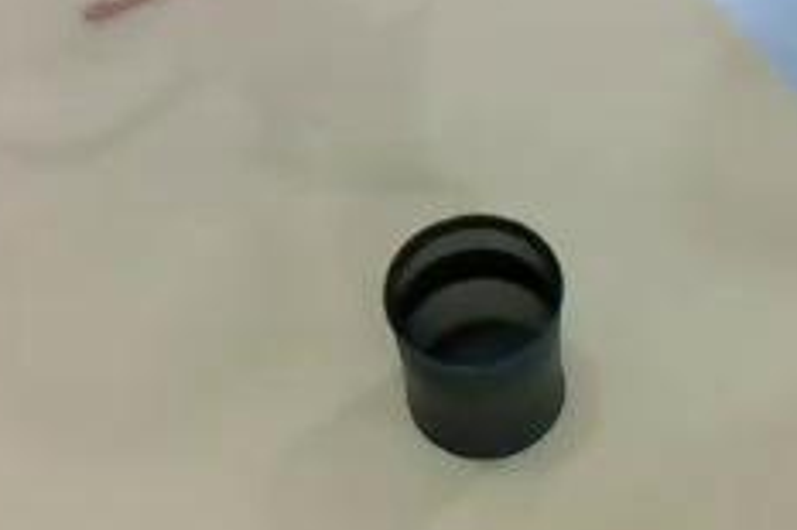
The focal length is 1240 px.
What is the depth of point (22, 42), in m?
0.79
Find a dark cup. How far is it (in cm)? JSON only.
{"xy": [477, 285], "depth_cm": 61.1}
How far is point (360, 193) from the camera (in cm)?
70.9
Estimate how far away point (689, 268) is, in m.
0.67
